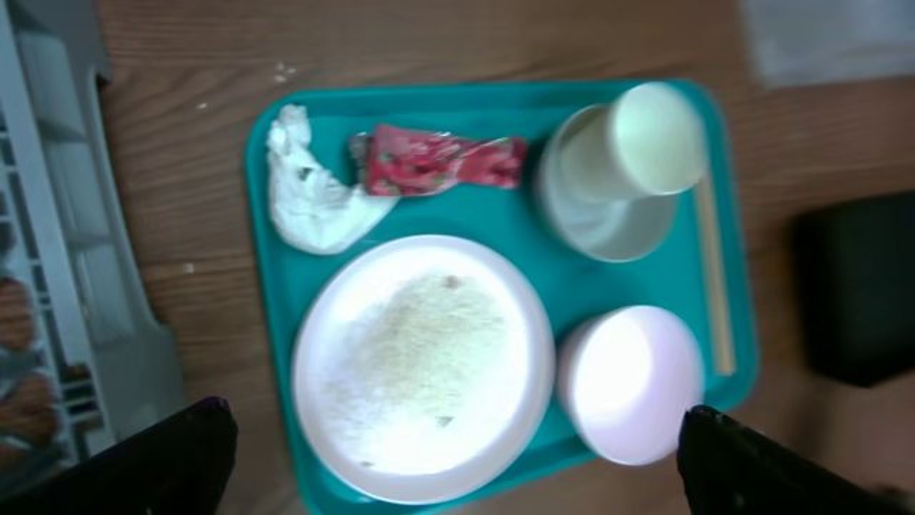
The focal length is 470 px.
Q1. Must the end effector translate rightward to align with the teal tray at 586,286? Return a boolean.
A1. true

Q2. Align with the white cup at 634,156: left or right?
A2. From what I can see, right.

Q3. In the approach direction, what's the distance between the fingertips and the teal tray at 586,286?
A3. 0.273 m.

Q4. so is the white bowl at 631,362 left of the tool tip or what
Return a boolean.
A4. false

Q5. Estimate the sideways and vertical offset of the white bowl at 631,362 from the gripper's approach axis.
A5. It's 0.145 m right and 0.178 m down in the gripper's frame.

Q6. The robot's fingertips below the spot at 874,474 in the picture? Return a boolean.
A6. False.

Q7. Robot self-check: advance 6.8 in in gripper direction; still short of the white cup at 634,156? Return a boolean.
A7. true

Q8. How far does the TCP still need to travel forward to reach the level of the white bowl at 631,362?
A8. 0.242 m in the pointing direction.

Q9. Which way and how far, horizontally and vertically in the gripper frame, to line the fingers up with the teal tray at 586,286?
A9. The sideways and vertical offset from the gripper's axis to the teal tray at 586,286 is 0.108 m right and 0.122 m down.

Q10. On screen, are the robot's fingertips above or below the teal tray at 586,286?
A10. In the photo, the robot's fingertips are below the teal tray at 586,286.

